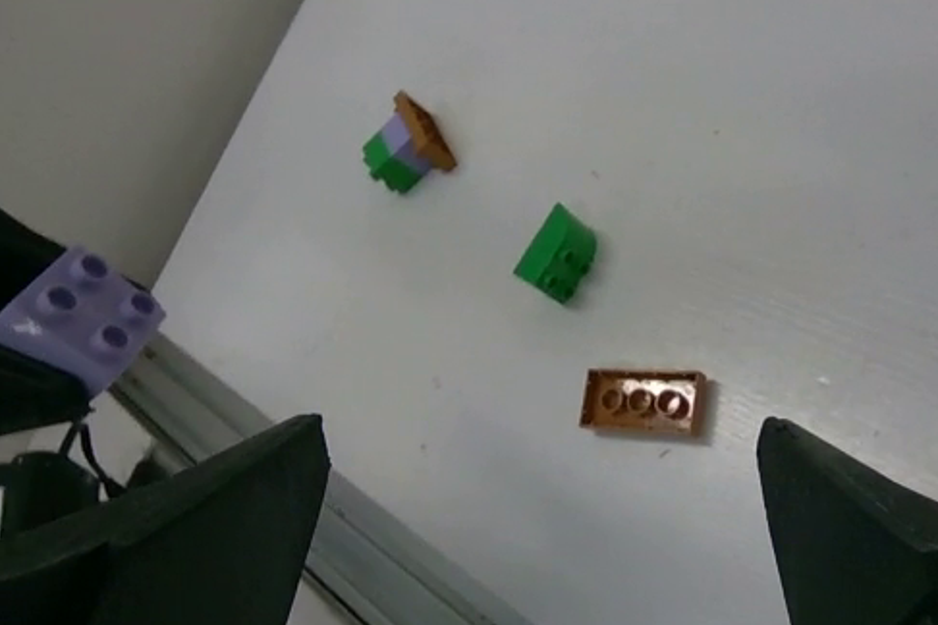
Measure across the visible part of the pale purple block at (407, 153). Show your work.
Real size ~ 4.3 cm
Opposite edges: (387, 121), (421, 175)
Size in the image = sqrt((421 - 387)**2 + (175 - 121)**2) = 64 px
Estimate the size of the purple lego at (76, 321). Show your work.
Real size ~ 3.1 cm
Opposite edges: (46, 361), (115, 273)
Size in the image = sqrt((115 - 46)**2 + (361 - 273)**2) = 112 px
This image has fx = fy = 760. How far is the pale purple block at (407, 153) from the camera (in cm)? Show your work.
Distance = focal length * real size / size in the image = 760 * 4.3 / 64 = 51.1 cm
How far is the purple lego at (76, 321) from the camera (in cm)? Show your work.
Distance = focal length * real size / size in the image = 760 * 3.1 / 112 = 21.0 cm
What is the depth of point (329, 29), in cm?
67.9
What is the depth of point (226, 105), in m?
0.757
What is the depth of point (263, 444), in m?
0.124
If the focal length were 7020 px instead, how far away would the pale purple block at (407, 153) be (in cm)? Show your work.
Distance = focal length * real size / size in the image = 7020 * 4.3 / 64 = 471.7 cm
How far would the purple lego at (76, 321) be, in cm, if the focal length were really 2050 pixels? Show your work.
Distance = focal length * real size / size in the image = 2050 * 3.1 / 112 = 56.7 cm
